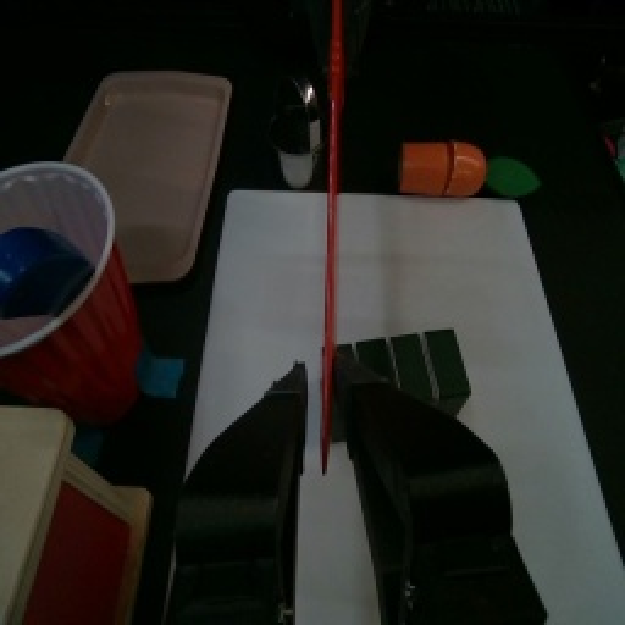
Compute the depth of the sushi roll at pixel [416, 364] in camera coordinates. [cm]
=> Approximately 23.5 centimetres.
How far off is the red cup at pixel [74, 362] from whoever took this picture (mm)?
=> 202 millimetres.
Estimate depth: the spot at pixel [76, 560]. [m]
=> Estimated at 0.174 metres.
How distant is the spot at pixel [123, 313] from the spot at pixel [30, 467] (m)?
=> approx 0.089 metres
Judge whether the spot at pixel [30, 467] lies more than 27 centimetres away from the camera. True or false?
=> False.
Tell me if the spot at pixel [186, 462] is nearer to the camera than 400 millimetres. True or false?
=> True.
